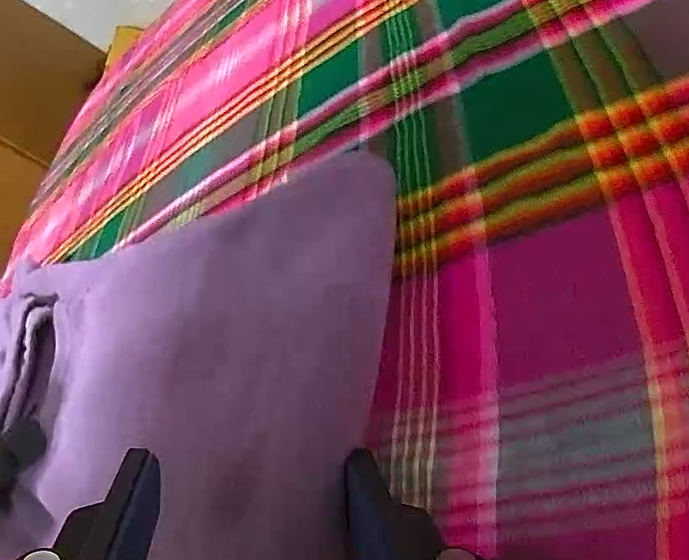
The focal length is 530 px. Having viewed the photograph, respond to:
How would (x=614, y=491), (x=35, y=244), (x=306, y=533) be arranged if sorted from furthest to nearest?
1. (x=35, y=244)
2. (x=306, y=533)
3. (x=614, y=491)

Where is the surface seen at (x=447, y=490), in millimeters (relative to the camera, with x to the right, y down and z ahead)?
(25, 46, 110)

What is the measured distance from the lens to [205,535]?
12.9cm

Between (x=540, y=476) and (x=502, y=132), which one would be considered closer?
(x=540, y=476)

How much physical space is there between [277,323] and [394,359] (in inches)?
1.42

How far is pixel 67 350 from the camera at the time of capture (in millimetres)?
241

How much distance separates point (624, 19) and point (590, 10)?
1.5cm

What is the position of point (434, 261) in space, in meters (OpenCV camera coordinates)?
(0.025, -0.005, 0.145)

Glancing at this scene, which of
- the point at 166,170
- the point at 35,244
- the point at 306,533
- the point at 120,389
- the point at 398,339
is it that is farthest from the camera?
the point at 35,244

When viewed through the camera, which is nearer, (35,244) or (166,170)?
(166,170)

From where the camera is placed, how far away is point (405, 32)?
21.0 centimetres

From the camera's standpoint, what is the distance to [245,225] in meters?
0.18

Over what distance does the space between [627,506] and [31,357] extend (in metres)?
0.31

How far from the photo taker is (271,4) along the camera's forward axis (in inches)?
13.58

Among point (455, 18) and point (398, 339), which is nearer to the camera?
point (398, 339)

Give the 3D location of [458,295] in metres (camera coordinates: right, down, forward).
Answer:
(0.030, 0.004, 0.135)

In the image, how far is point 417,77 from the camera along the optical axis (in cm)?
19.0

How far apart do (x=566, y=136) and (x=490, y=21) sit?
7.1 cm

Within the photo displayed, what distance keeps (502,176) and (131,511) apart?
127 mm

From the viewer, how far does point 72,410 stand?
0.682ft

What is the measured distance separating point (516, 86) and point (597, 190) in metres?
0.05

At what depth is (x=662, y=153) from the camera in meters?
0.11

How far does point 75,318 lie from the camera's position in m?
0.24
